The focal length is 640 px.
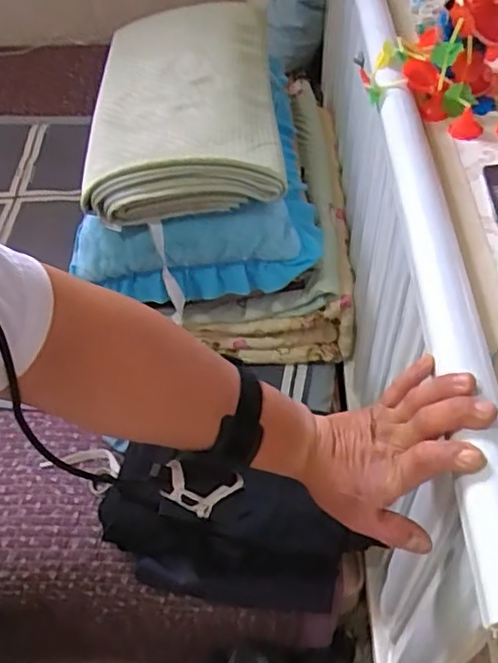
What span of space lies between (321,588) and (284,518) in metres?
0.10

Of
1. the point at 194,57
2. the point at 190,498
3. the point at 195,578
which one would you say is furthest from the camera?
the point at 194,57

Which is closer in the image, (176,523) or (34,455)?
(176,523)

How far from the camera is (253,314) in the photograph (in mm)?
1010

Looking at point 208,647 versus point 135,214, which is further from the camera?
point 208,647

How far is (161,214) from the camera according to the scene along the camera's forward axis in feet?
2.84

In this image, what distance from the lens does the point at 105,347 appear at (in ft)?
1.37

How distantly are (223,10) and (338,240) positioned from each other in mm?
458

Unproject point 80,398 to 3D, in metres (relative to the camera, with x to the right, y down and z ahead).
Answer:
(-0.114, 0.045, 0.426)

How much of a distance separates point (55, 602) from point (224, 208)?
0.59 meters

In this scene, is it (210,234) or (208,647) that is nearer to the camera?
(210,234)

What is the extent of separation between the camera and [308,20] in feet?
4.67

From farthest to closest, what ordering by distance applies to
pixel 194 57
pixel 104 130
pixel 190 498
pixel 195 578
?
pixel 194 57 → pixel 104 130 → pixel 195 578 → pixel 190 498

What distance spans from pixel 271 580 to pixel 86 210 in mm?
566

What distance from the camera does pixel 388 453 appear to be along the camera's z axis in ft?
1.55

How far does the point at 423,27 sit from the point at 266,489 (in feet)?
2.08

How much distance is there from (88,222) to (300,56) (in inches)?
32.19

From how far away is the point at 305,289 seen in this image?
96.8 centimetres

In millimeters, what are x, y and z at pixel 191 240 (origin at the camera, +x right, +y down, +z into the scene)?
(-83, -130, 900)

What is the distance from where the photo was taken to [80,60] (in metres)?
1.73

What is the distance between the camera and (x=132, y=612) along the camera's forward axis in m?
0.88

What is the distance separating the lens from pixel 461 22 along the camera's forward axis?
0.64 metres

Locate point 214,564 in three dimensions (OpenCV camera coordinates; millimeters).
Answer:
(-45, 301, 831)
